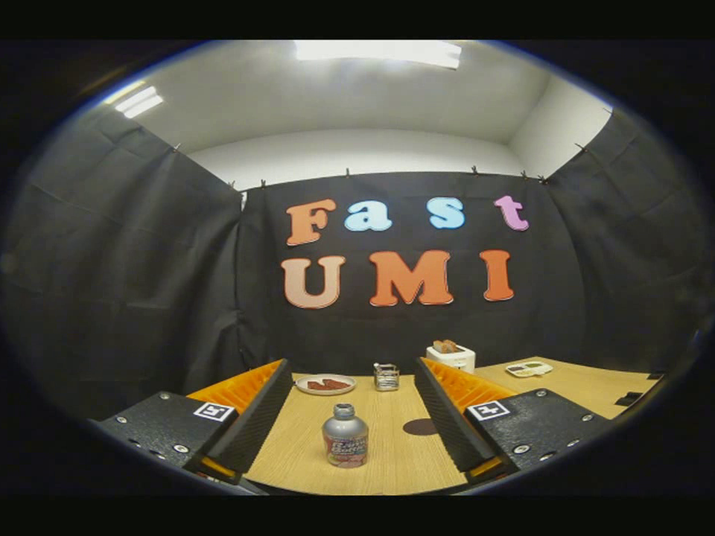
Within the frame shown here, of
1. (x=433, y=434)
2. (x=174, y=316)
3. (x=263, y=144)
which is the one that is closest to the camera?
(x=433, y=434)

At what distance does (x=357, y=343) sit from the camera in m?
1.062

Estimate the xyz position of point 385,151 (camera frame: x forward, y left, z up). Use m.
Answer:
(1.655, -0.220, 1.018)

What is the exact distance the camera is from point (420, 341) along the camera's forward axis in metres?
1.018

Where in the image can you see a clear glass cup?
(386, 377)

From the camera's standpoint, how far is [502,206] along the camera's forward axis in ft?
3.582

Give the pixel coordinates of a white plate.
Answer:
(325, 384)

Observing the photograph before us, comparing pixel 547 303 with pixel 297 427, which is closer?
pixel 297 427

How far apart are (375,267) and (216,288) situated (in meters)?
0.794

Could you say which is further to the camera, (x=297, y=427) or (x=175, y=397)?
(x=297, y=427)

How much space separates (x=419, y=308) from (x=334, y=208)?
71.1 centimetres

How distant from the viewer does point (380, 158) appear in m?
1.631

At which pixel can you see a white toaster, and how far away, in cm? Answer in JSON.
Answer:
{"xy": [454, 359], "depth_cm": 65.9}

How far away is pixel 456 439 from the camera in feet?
0.234

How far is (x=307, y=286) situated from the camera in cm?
115.7

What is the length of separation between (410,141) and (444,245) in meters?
1.208

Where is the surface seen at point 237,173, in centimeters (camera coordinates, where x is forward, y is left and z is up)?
(167.5, 95.7, 90.0)

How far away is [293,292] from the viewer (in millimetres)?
1164

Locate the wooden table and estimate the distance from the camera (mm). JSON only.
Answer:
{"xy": [311, 454], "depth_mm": 353}

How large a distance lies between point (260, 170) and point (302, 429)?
1890 millimetres

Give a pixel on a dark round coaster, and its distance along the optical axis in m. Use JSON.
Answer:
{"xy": [420, 426], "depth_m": 0.468}

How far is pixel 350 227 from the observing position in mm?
1192

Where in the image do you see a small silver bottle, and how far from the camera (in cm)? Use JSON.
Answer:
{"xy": [345, 436], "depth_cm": 31.5}
